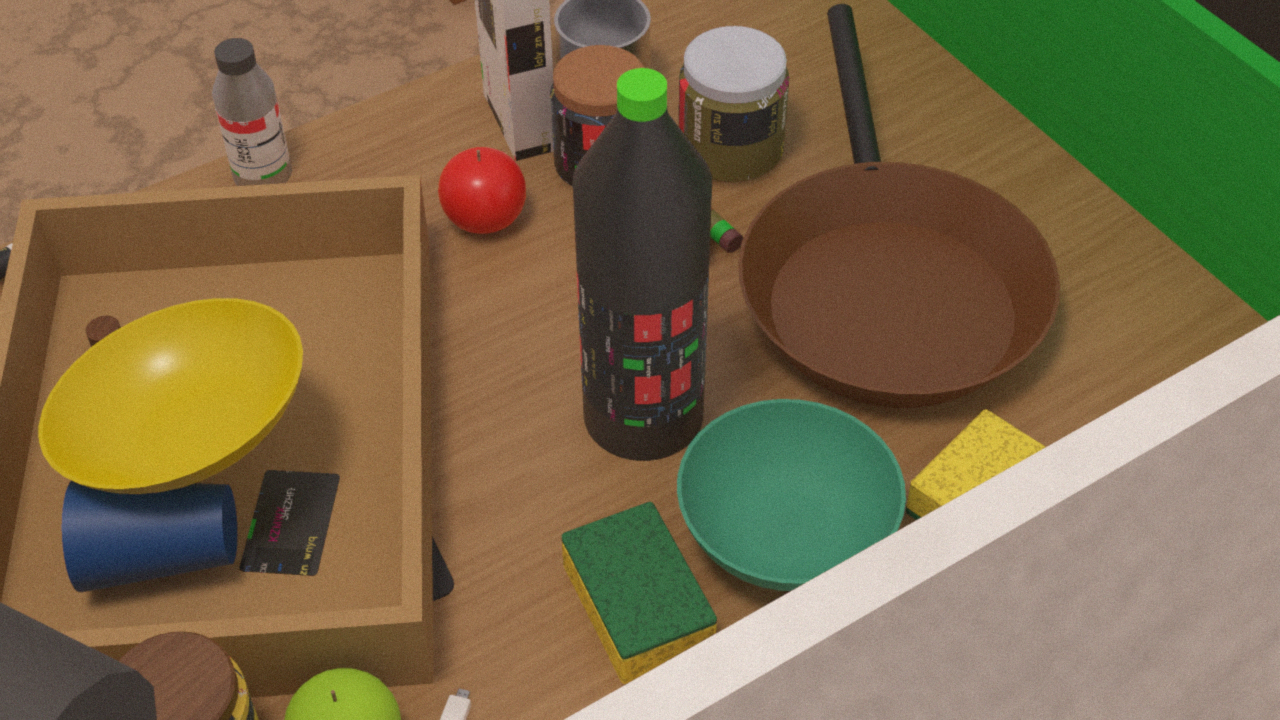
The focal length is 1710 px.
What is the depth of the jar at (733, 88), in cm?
136.8
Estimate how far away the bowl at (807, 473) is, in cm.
118.6
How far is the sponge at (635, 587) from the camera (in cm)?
111.5
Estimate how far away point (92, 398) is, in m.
1.18
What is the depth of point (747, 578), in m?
1.11
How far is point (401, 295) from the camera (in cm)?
132.8
